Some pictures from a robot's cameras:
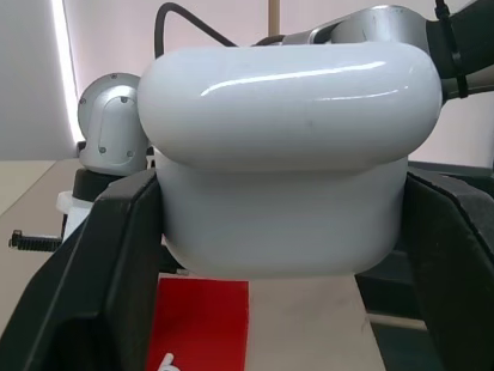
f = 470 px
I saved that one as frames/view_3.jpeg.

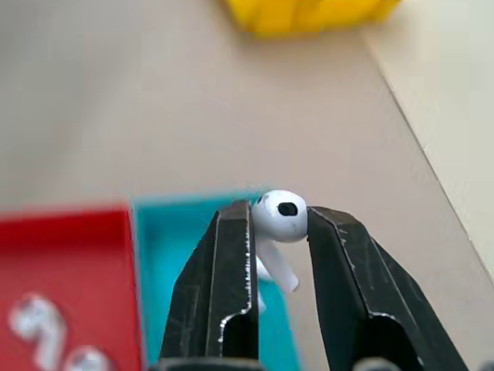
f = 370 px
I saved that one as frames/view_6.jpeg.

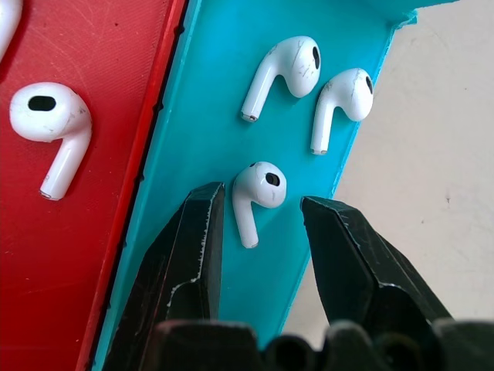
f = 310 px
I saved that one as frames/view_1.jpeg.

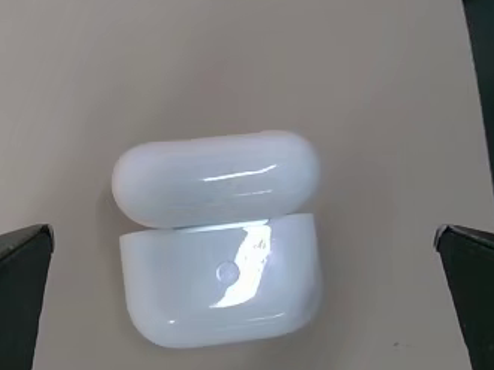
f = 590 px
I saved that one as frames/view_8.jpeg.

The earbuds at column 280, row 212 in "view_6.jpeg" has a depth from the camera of 9.9 centimetres.
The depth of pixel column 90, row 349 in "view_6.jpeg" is 16.0 centimetres.
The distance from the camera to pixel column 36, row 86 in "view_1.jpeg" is 7.4 centimetres.
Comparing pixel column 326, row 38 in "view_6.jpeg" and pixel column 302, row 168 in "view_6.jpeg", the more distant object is pixel column 326, row 38 in "view_6.jpeg".
